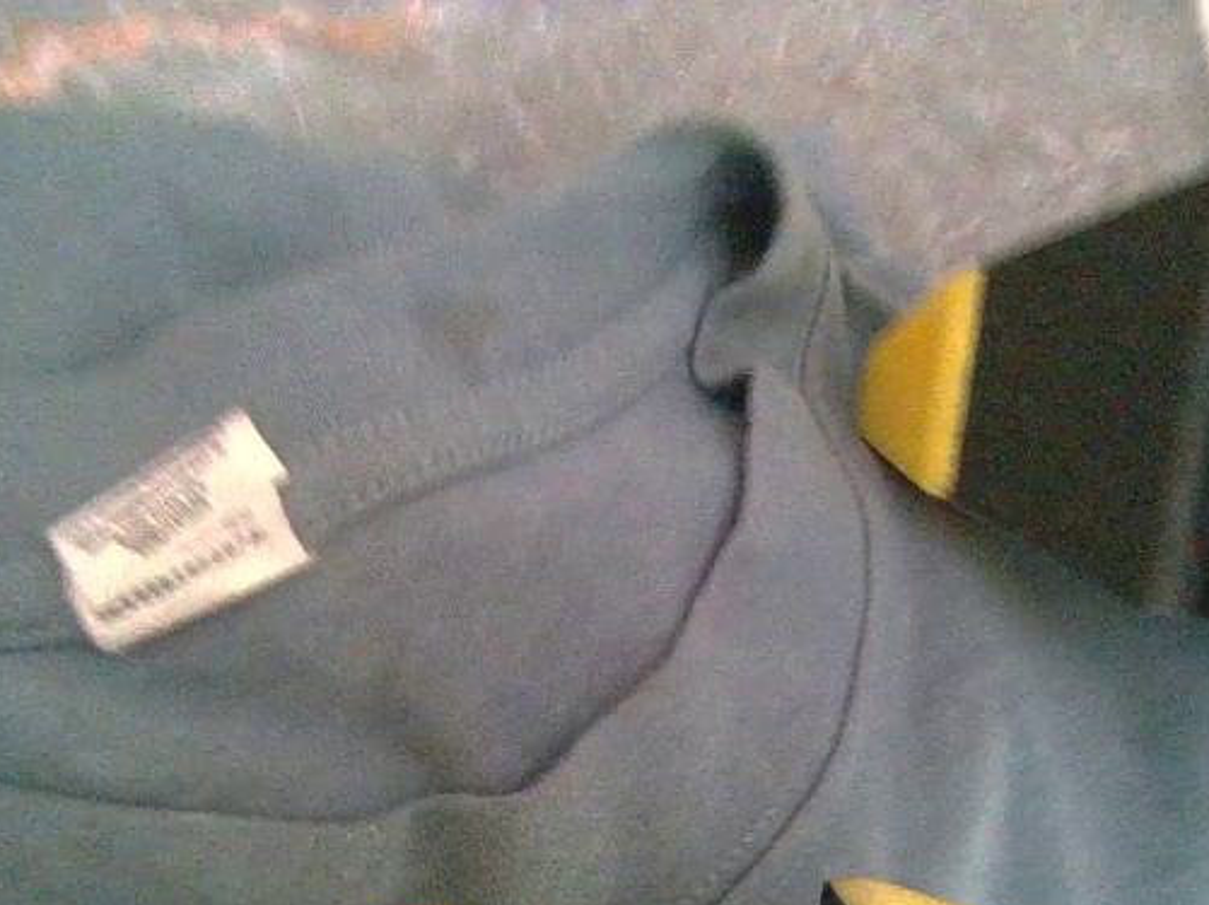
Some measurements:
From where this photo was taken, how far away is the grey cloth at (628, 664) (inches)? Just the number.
6

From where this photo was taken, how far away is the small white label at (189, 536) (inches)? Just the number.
5

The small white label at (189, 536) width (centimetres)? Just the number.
3

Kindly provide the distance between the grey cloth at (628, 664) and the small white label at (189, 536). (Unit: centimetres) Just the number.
7

